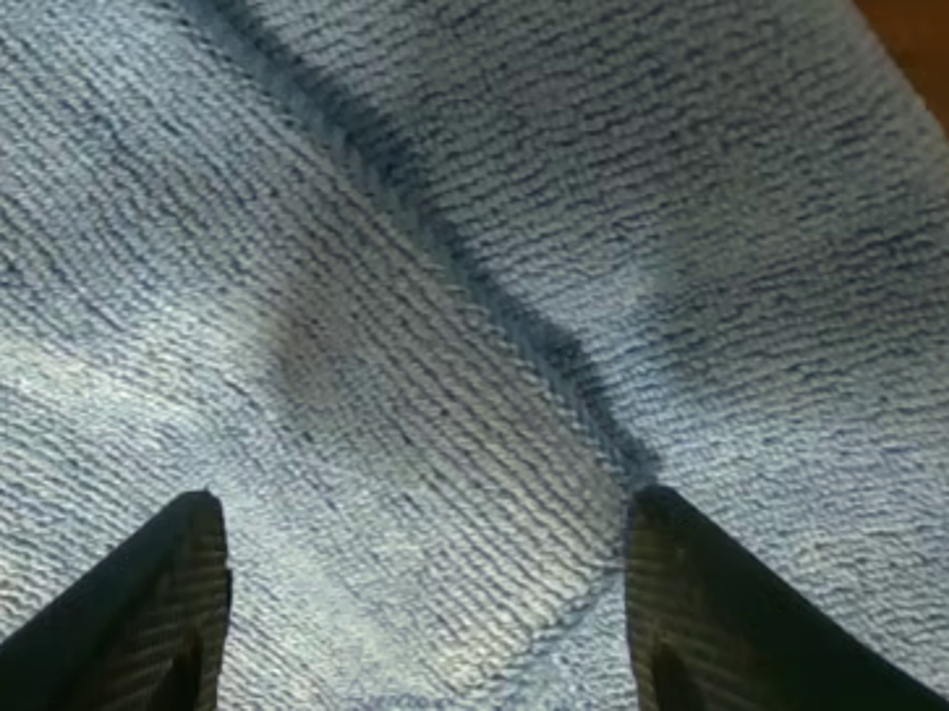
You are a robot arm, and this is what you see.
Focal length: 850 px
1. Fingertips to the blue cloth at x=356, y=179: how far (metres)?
0.046 metres
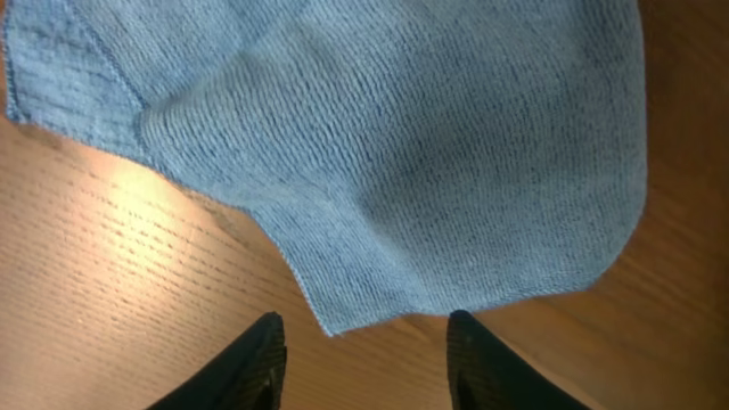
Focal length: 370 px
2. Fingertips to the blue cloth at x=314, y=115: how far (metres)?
0.070 metres
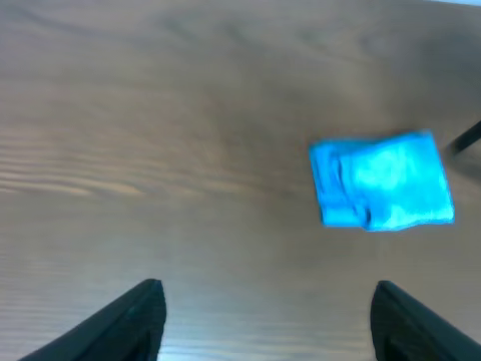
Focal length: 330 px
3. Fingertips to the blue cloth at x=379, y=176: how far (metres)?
0.331 metres
